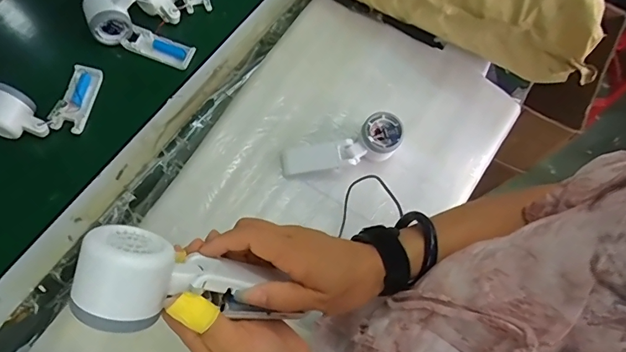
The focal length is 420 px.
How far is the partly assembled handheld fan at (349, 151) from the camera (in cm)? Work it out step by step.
Edge pixels: (283, 175), (403, 125)
Actual size ≈ 18.7 cm
Size in the image = √((403 - 283)² + (175 - 125)²) = 130 px
Depth = focal length × actual size / size in the image = 420 × 18.7 / 130 = 60.4 cm
